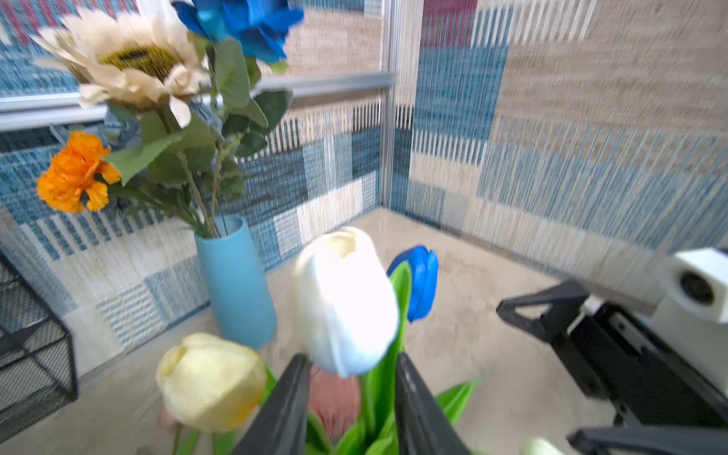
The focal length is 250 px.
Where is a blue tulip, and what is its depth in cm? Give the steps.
Location: (421, 258)
Edges: (405, 251), (431, 307)
Apparent span = √((431 - 405)² + (307 - 251)²) = 62 px
True span ≈ 3.7 cm
Depth = focal length × true span / apparent span = 250 × 3.7 / 62 = 14.9 cm
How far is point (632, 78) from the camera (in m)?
0.435
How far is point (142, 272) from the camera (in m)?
0.461
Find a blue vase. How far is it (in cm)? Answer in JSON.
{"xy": [241, 302], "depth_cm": 39.9}
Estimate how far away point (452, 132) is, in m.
0.684
